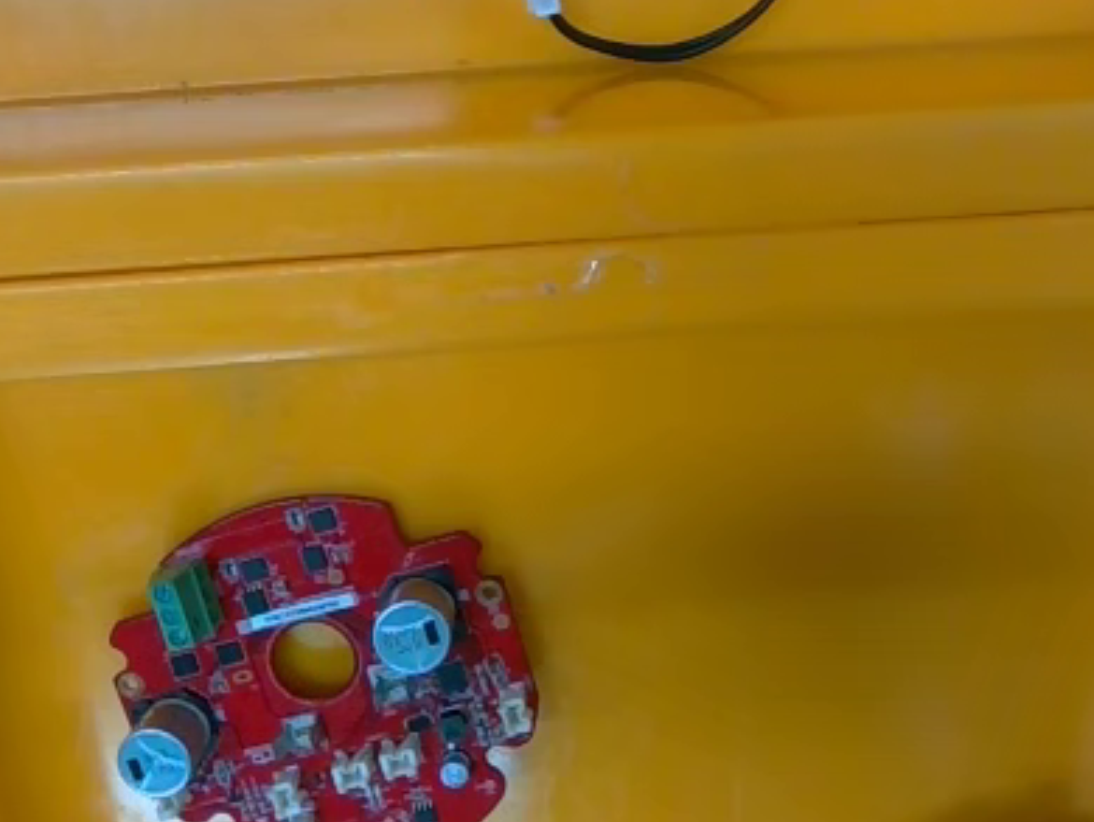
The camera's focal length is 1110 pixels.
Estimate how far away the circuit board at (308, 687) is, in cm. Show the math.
Real span ≈ 9.2 cm
Edge pixels: (122, 700), (528, 673)
Apparent span = √((528 - 122)² + (700 - 673)²) = 407 px
Depth = focal length × real span / apparent span = 1110 × 9.2 / 407 = 25.1 cm
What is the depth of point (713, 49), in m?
0.206
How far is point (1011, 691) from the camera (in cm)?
25.9
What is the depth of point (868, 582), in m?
0.248
